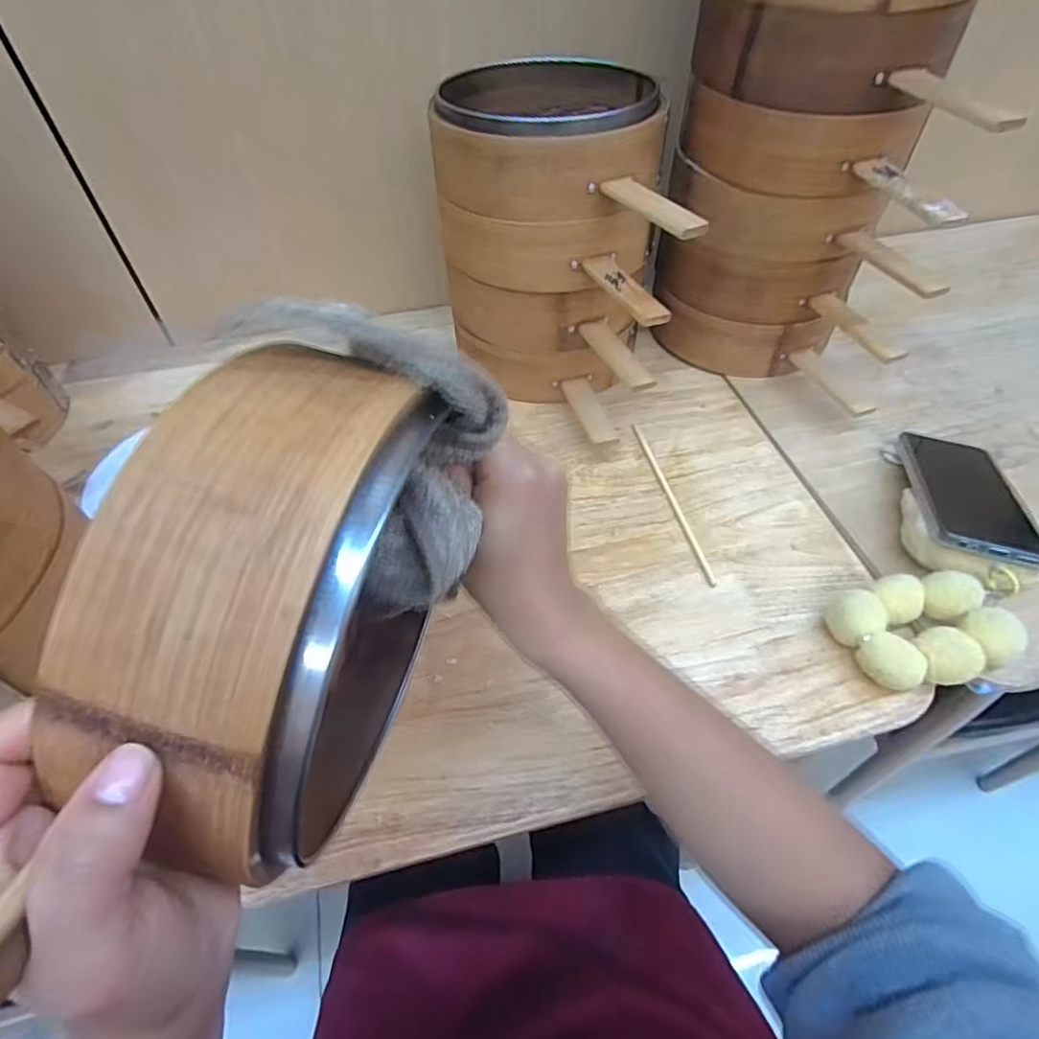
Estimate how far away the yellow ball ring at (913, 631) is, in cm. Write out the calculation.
Opposite edges: (835, 641), (1018, 618)
Physical size ~ 13.2 cm
Size in the image = sqrt((1018 - 835)**2 + (641 - 618)**2) = 184 px
Focal length ~ 600 px
Distance from the camera = focal length * physical size / size in the image = 600 * 13.2 / 184 = 43.0 cm
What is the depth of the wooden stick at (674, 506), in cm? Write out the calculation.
Opposite edges: (634, 424), (715, 587)
Physical size ~ 16.3 cm
Size in the image = sqrt((715 - 634)**2 + (587 - 424)**2) = 182 px
Distance from the camera = focal length * physical size / size in the image = 600 * 16.3 / 182 = 53.7 cm
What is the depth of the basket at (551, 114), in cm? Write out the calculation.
Opposite edges: (437, 86), (706, 221)
Physical size ~ 24.5 cm
Size in the image = sqrt((706 - 437)**2 + (221 - 86)**2) = 301 px
Distance from the camera = focal length * physical size / size in the image = 600 * 24.5 / 301 = 48.8 cm
